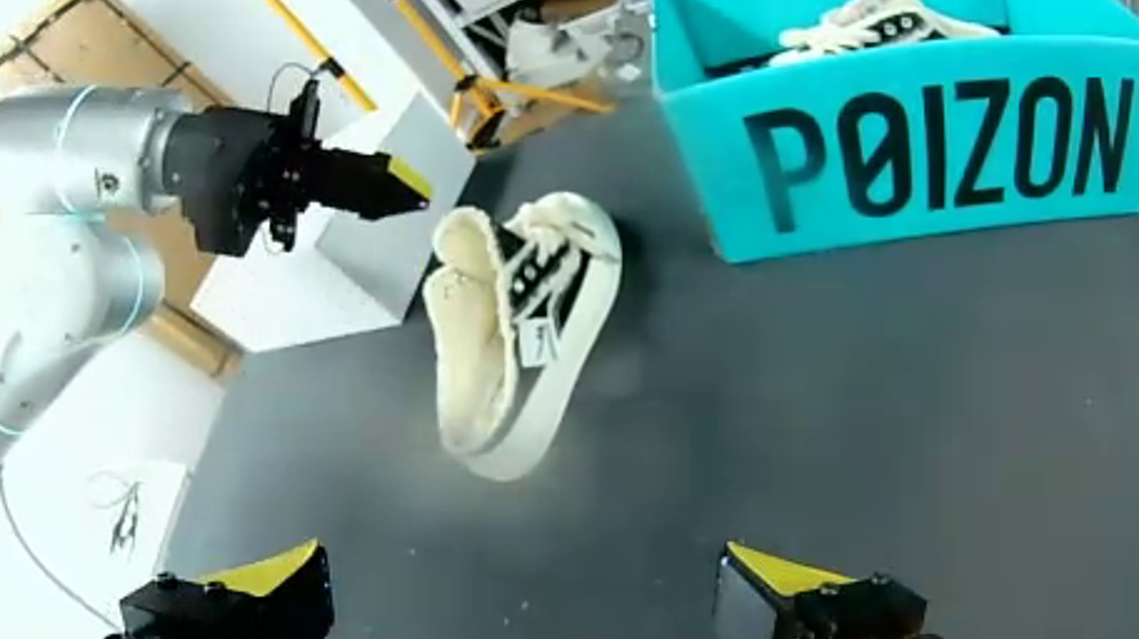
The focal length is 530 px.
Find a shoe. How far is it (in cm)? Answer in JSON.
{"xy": [520, 290], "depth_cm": 37.5}
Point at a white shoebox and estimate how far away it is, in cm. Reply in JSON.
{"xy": [350, 275], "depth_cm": 52.9}
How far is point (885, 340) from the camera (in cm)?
28.5
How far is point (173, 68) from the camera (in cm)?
125.8
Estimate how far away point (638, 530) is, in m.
0.32
